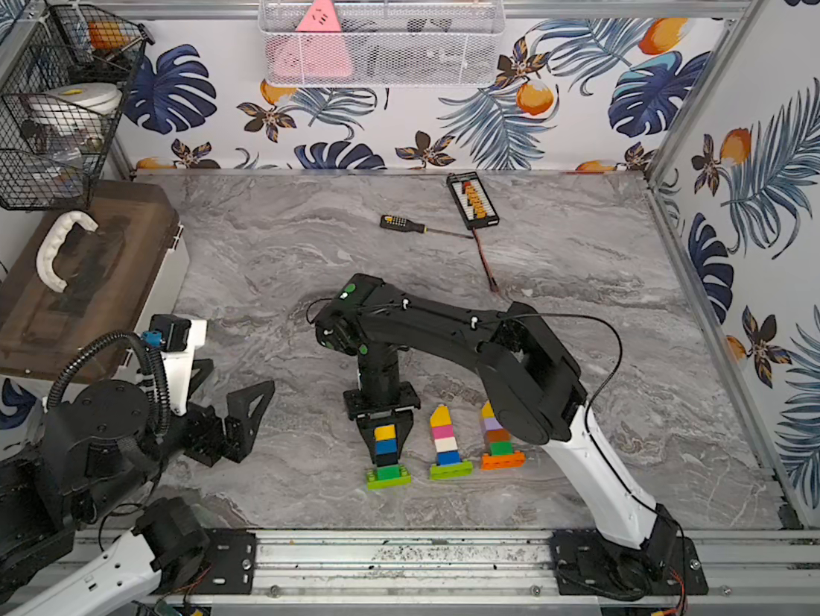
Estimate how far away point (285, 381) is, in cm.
93.1
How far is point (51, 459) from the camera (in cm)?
43.2
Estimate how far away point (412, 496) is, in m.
0.82
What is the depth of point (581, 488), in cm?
65.7
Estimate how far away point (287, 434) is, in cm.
87.8
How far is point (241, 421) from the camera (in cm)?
53.7
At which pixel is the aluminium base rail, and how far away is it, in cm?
(363, 564), 77.2 cm
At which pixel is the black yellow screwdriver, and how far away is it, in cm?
(386, 220), 111.7 cm
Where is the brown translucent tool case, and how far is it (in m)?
(89, 271), 0.841 m
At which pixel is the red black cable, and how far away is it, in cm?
(479, 242), 111.1 cm
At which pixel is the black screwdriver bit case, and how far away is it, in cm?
(477, 209), 114.8 cm
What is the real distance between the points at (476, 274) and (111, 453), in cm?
76.9
